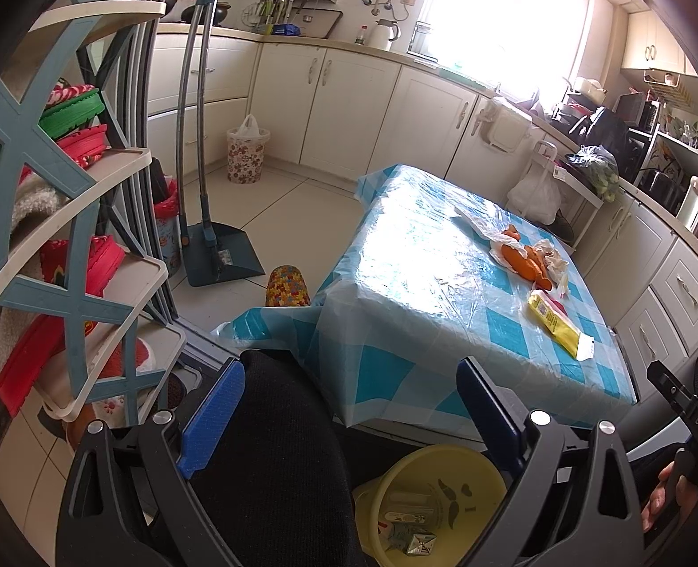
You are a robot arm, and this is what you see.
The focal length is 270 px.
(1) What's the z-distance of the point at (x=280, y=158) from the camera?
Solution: 54.9 in, roughly.
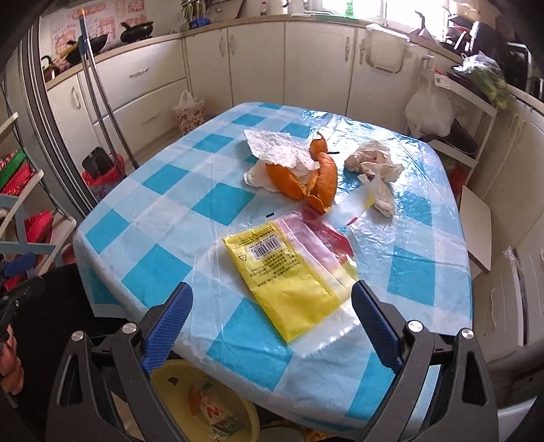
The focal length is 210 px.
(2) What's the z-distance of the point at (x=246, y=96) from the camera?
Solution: 45.0 in, roughly.
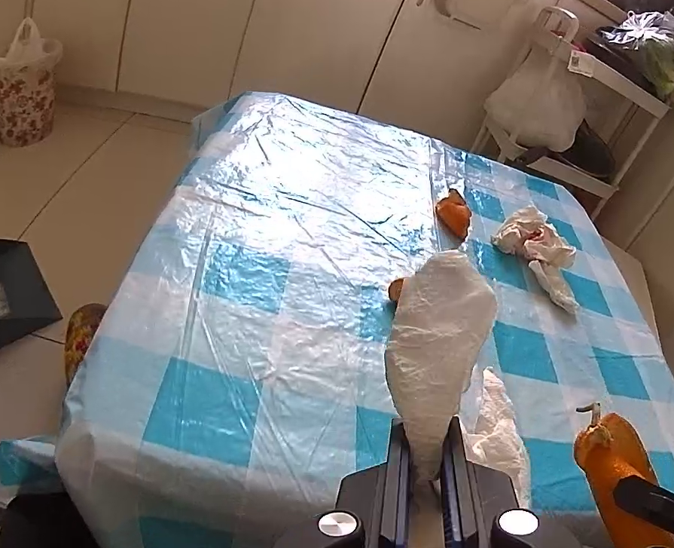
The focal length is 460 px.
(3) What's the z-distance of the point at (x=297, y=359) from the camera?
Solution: 11.0 in, roughly.
